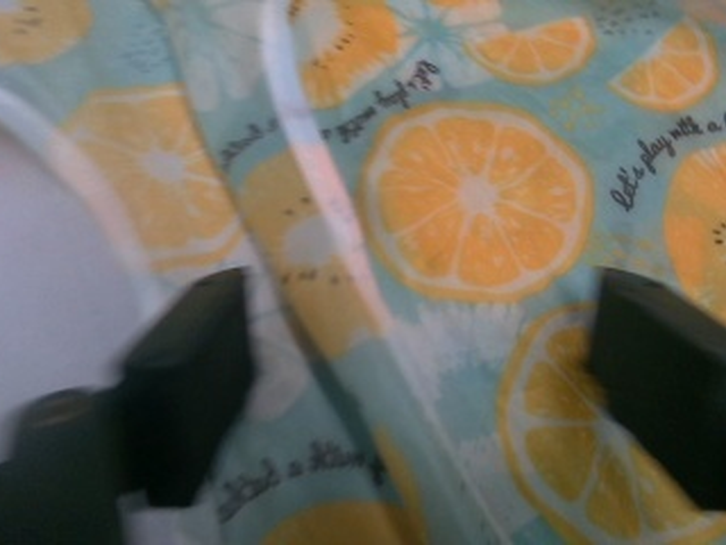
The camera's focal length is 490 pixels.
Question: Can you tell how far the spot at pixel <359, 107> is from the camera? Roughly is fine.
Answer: 5 in

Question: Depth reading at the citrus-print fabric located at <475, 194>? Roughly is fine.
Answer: 5 in

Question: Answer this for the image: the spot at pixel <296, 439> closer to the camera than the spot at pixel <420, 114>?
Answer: yes

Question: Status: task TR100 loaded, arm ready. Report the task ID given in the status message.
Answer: TR100

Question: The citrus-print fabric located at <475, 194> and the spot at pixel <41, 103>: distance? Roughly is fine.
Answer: 4 in

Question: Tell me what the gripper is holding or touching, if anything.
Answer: The gripper's jaws are open with nothing visibly held between them, though they may be touching the cloth below.

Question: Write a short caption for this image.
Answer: Open gripper jaws hover over cheerful fruit-print fabric.

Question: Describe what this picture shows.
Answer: Two dark, blurry gripper jaws are seen over patterned fabric printed with fruit slices and cursive writing, with a plain pale surface at the left.

